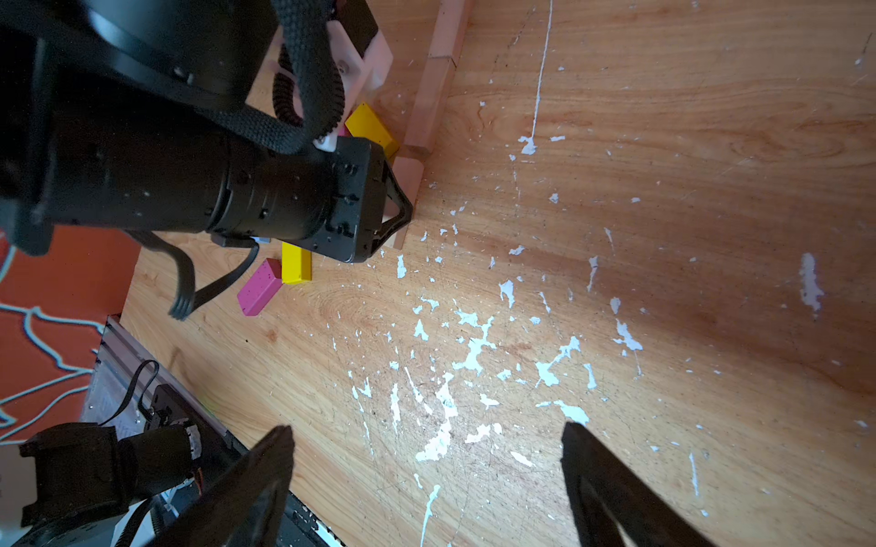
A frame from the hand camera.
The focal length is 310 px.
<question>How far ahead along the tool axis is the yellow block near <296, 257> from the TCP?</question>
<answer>226 mm</answer>
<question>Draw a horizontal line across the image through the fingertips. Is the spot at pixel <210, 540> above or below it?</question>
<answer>Below</answer>
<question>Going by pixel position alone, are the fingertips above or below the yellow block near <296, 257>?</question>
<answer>Below</answer>
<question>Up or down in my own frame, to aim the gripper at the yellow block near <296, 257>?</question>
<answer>Down</answer>
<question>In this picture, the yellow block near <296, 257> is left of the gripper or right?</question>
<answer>Left</answer>
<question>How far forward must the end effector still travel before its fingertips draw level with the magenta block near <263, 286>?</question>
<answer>227 mm</answer>
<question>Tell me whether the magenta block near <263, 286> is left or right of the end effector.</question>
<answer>Left</answer>
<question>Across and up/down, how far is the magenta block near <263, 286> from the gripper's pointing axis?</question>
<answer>Left by 184 mm, down by 79 mm</answer>
